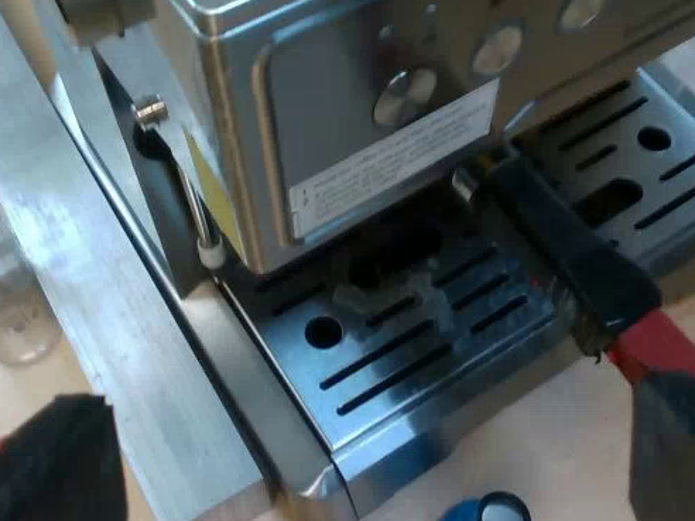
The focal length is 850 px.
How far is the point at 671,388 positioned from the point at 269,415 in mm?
320

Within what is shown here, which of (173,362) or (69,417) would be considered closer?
(69,417)

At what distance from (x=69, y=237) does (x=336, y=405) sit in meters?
0.175

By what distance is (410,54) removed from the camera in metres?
0.208

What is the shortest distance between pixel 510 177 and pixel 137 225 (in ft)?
0.786

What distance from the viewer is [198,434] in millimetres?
409

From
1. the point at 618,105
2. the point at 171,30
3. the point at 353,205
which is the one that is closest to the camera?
the point at 171,30

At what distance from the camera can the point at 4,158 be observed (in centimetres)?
49.4

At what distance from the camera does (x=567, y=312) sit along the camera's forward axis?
0.290 metres

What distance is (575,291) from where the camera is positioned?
0.916ft

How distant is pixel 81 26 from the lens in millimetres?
239

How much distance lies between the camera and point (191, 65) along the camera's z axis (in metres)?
0.190

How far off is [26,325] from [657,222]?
0.341m

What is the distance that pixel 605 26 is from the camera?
25.3 cm

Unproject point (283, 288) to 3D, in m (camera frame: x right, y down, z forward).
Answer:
(-0.033, 0.015, 0.443)

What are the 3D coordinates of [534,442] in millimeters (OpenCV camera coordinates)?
(100, 97, 458)

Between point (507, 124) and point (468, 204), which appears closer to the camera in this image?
point (507, 124)

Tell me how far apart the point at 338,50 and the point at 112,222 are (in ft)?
1.006

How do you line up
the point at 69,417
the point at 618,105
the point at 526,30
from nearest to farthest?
the point at 69,417 < the point at 526,30 < the point at 618,105

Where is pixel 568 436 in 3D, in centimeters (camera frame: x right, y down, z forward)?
(11.8, 9.5, 45.9)

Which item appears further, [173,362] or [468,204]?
[173,362]

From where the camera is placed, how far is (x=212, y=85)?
7.32 inches

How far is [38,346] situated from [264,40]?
35.1 centimetres
